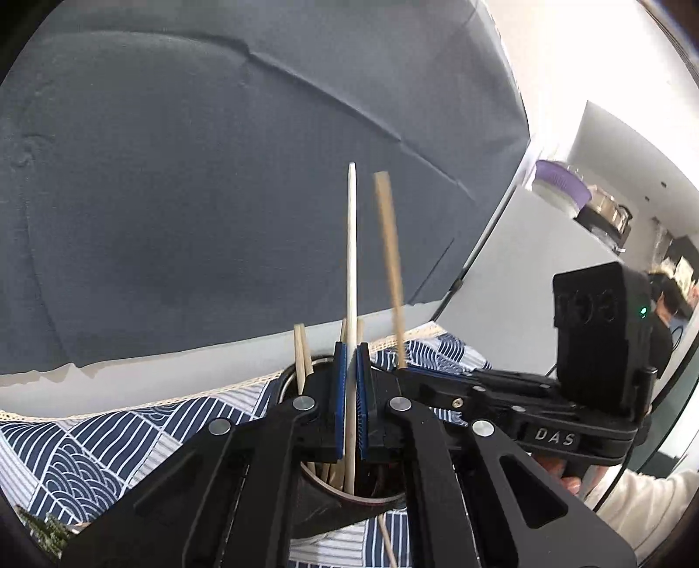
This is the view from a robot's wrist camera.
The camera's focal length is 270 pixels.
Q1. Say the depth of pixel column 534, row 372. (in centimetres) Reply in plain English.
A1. The camera is 71.1 centimetres from pixel column 534, row 372.

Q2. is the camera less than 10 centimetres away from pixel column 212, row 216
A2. Nope

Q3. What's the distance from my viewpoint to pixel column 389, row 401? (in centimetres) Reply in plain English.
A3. I'd say 7.9 centimetres.

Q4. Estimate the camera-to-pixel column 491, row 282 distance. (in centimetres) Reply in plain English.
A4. The camera is 81.6 centimetres from pixel column 491, row 282.

